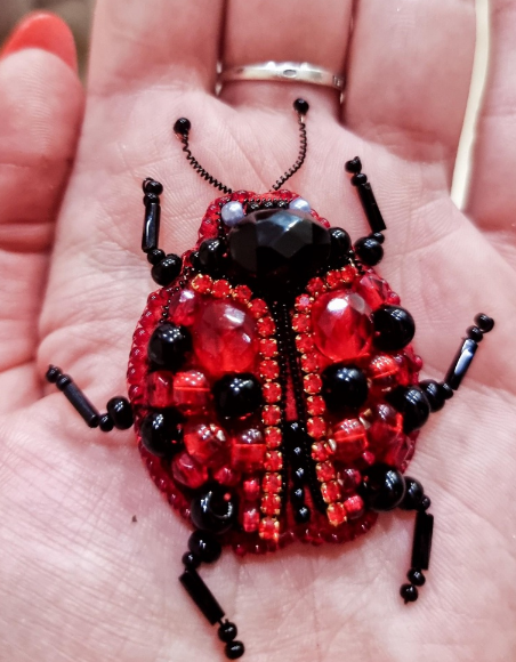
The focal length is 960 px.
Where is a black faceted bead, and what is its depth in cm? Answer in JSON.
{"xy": [279, 249], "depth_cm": 13.4}
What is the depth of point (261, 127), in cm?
16.6
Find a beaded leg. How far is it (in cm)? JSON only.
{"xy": [203, 592], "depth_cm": 13.2}
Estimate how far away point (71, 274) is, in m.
0.159
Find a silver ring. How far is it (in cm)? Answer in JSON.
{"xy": [283, 73], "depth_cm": 16.9}
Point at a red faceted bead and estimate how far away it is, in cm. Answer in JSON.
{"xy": [224, 338], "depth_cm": 13.4}
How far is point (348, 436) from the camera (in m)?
0.135
